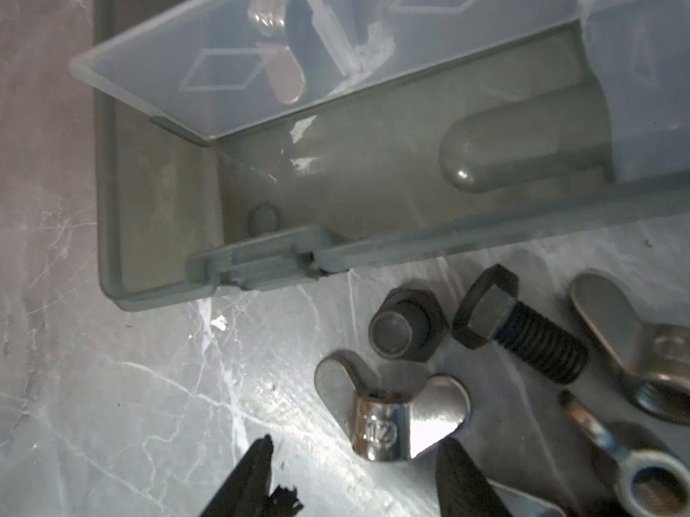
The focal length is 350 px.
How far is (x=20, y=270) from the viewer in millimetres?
198

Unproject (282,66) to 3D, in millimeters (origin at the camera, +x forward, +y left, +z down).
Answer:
(113, 20, -58)

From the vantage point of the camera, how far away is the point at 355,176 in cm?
13.1

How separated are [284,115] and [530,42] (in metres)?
0.091

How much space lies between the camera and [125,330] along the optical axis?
168 millimetres

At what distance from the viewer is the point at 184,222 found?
0.440 ft

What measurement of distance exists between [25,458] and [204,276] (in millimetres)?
181

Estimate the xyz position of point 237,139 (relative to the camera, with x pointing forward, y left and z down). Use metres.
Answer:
(0.150, 0.045, -0.047)

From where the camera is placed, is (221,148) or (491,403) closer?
(491,403)

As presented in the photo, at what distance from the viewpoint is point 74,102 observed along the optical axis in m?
0.194

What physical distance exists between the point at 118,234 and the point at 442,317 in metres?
0.103

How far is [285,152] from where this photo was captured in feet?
0.466

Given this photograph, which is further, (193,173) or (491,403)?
(193,173)

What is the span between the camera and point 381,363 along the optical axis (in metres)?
0.124

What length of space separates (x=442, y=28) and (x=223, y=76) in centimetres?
7.0

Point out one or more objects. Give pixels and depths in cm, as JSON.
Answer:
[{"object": "black hex bolt", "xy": [515, 327], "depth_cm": 9.6}, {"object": "silver wing nut", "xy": [388, 413], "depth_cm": 10.7}]

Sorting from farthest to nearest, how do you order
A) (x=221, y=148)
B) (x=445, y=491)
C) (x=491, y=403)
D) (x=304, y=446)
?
(x=221, y=148) > (x=304, y=446) > (x=491, y=403) > (x=445, y=491)

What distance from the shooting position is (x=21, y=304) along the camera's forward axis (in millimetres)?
195
